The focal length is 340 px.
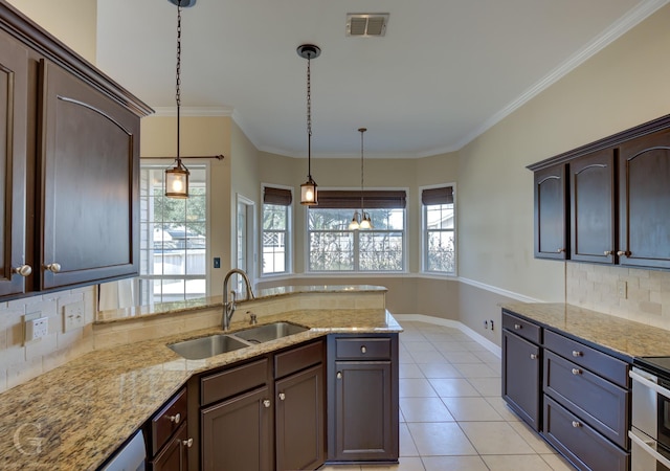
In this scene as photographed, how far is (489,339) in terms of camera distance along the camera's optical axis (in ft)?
14.9

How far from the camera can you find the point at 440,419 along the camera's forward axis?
2.90 m

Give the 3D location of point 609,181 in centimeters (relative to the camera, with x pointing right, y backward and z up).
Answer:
(183, -225, 36)

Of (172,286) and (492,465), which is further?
(172,286)

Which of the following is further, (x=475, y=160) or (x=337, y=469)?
(x=475, y=160)

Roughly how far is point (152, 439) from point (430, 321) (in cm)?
528

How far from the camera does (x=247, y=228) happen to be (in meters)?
5.17

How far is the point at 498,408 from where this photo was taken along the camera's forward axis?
10.0ft

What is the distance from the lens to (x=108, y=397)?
4.37 feet

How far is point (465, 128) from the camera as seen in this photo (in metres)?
4.83

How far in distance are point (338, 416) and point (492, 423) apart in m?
1.48

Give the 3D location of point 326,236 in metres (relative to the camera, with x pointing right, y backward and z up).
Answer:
(-0.16, -6.17, -0.01)

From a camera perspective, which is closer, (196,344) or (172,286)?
(196,344)

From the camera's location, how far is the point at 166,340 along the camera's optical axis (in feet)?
6.68

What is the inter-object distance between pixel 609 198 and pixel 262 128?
4010 millimetres

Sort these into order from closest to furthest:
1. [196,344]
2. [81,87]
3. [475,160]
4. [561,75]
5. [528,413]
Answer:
[81,87] → [196,344] → [528,413] → [561,75] → [475,160]

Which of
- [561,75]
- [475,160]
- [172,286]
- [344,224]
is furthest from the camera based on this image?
[344,224]

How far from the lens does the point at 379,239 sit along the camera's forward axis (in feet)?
20.3

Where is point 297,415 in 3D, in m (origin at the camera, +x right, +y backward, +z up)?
(-0.23, -2.08, -1.10)

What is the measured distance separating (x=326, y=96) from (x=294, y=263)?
3.12 meters

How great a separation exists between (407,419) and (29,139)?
308cm

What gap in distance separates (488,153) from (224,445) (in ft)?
14.7

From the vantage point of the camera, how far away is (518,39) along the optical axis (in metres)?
2.67
